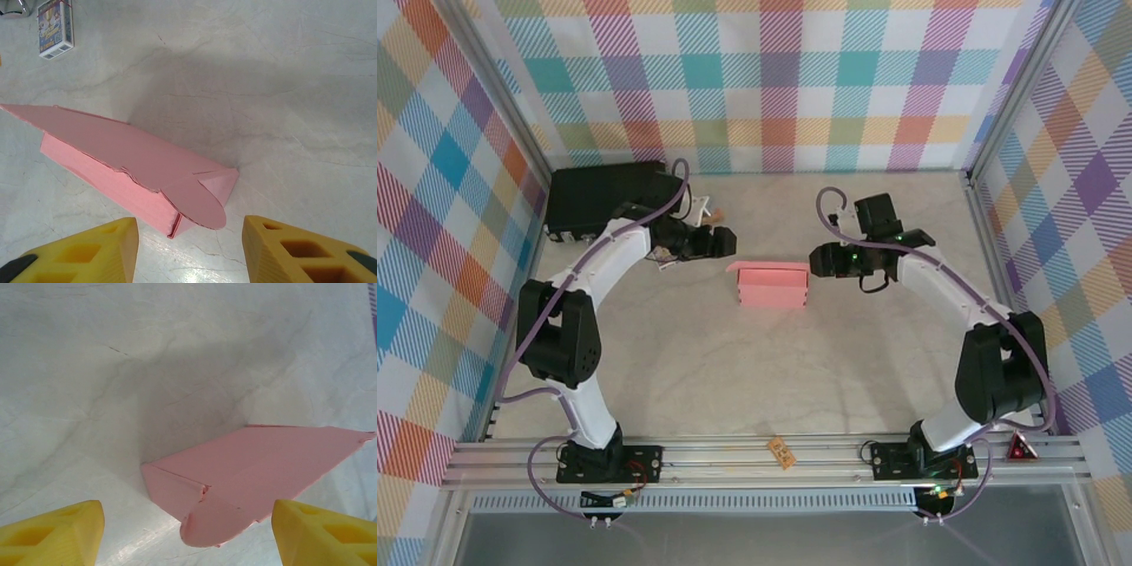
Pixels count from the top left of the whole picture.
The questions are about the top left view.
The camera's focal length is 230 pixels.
How should I move — left/right, up/down — so the gripper aims at the box at (111, 150)?
A) 2 inches to the left, then 0 inches up
B) 2 inches to the right, then 0 inches up
A
Find: distance between gripper tips and the small printed pack at (55, 28).
A) 15 inches
B) 30 inches
A
Does the TCP fall short of the box at (111, 150) after 5 inches along its heading?
A) No
B) Yes
A
